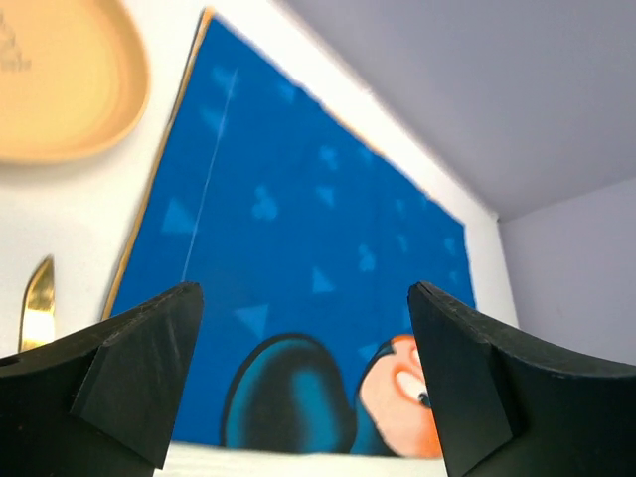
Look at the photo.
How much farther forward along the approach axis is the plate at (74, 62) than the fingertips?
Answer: 7.8 in
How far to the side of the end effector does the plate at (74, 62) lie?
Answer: Left 6.8 in
